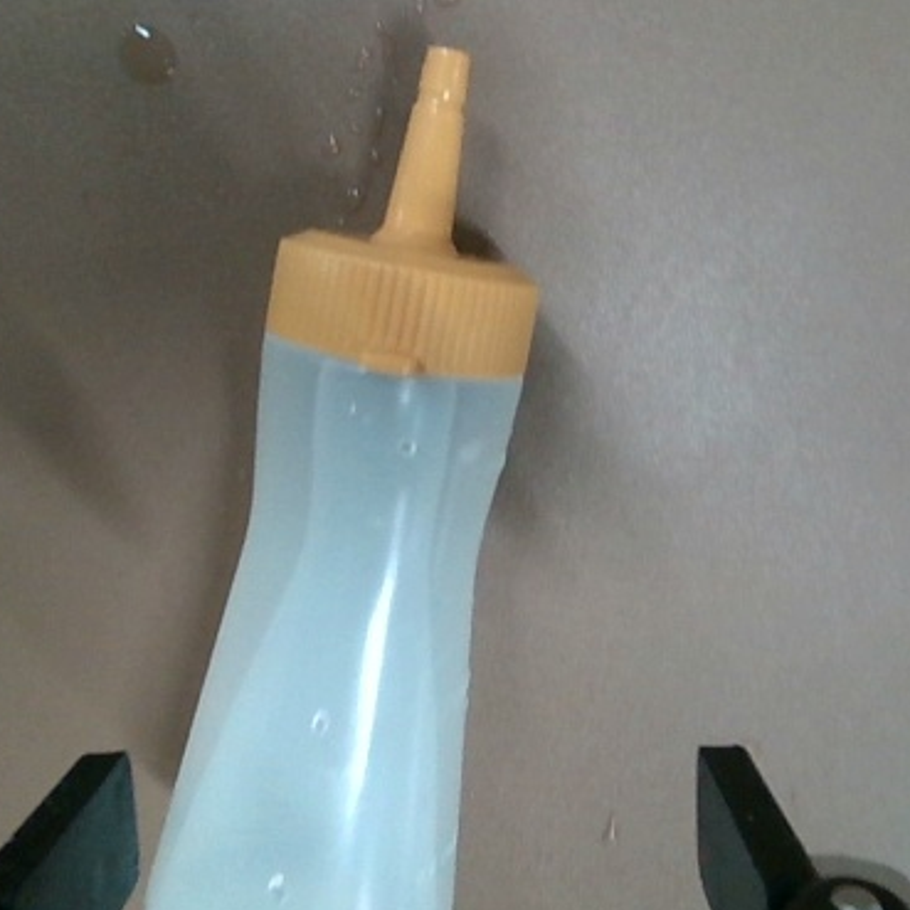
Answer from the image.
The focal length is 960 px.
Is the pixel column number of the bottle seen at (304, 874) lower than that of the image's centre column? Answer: Yes.
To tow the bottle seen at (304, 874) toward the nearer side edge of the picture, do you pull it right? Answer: No.
